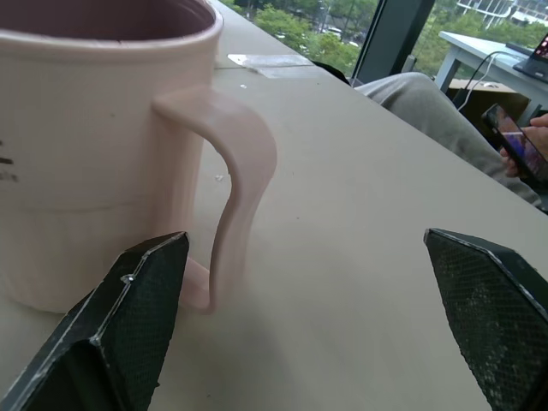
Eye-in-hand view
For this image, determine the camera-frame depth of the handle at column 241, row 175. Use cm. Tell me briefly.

Looks like 8.1 cm.

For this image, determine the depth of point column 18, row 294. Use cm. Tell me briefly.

Looks like 11.4 cm.

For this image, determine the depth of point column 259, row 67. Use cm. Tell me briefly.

Looks like 37.4 cm.

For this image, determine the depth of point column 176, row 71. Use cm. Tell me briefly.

Looks like 7.7 cm.

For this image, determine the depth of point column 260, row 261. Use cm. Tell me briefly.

Looks like 15.5 cm.

